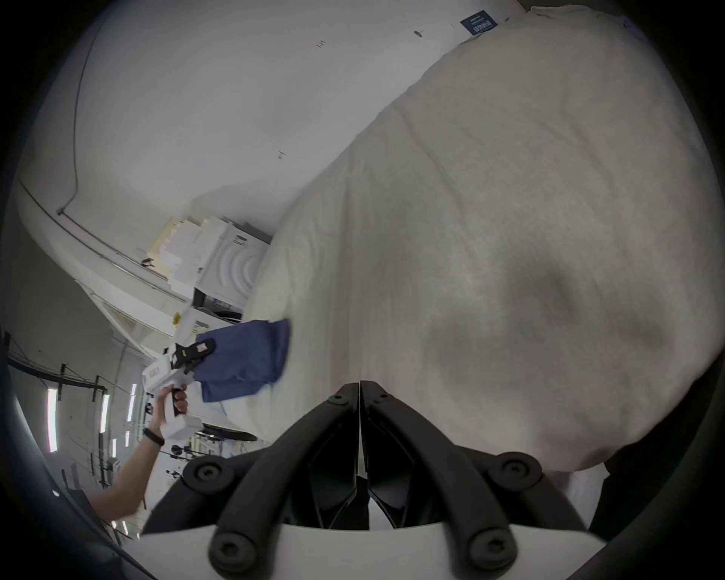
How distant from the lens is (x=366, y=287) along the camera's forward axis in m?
0.281

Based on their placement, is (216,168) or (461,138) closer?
(461,138)

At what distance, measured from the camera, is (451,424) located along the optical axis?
13.2 centimetres

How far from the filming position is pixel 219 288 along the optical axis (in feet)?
3.525

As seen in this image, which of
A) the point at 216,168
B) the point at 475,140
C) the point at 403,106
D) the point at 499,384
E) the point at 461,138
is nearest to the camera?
the point at 499,384

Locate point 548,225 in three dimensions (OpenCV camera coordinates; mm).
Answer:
(149, -52, 125)

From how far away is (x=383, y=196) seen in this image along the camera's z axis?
13.55 inches

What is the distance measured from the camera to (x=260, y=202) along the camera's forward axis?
4.269 ft

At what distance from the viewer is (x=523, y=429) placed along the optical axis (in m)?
0.093

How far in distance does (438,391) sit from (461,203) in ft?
0.621

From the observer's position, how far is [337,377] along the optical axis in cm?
25.3

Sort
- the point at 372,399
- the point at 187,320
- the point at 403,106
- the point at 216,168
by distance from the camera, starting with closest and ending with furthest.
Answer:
the point at 372,399, the point at 403,106, the point at 187,320, the point at 216,168

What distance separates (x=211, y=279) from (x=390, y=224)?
1195 mm

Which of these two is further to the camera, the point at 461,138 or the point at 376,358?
the point at 461,138

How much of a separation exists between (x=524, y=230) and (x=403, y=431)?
0.573 feet

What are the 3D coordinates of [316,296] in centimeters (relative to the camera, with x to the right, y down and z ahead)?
(-8.3, 1.2, 38.2)

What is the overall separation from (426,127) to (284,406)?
0.583 meters

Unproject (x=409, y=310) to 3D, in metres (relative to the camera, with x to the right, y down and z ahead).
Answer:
(0.047, 0.020, 0.209)

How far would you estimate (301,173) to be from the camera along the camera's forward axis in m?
1.135

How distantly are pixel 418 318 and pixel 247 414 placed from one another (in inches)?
21.61

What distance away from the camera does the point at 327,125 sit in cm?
89.6

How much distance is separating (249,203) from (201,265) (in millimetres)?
545

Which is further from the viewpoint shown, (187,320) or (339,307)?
(187,320)
